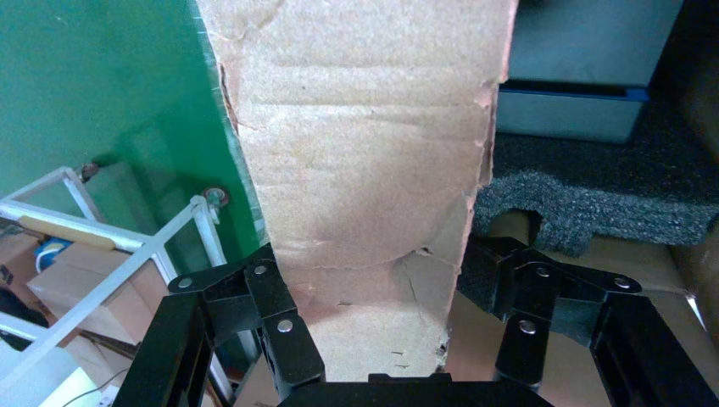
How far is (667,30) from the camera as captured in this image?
0.958 ft

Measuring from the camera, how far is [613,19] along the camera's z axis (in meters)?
0.298

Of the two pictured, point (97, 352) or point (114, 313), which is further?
point (97, 352)

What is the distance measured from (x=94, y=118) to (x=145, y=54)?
1.475 feet

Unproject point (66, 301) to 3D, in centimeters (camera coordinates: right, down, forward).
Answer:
(-81.5, 26.0, 101.2)

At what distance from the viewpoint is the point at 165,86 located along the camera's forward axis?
115.1cm

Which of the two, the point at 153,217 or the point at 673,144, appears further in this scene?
the point at 153,217

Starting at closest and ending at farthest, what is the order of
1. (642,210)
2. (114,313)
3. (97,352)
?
(642,210) < (114,313) < (97,352)

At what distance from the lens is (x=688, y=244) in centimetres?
28.3

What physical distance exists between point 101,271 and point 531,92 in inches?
47.27

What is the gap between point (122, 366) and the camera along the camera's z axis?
4.693ft

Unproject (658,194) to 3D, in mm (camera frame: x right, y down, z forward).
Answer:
(224, -10, 275)

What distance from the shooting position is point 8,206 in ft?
4.021

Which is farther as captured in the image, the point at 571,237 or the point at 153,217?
the point at 153,217

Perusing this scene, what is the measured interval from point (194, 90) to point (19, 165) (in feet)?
4.280

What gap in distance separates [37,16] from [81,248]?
733 mm

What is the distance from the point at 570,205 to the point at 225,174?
121.8cm

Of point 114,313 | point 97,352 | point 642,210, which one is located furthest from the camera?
point 97,352

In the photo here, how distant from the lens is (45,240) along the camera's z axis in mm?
1192

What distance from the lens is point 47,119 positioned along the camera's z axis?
145.3 centimetres

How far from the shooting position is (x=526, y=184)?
1.002 feet

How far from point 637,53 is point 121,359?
170.5 centimetres

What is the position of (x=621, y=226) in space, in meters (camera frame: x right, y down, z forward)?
(0.206, 0.015, 0.290)
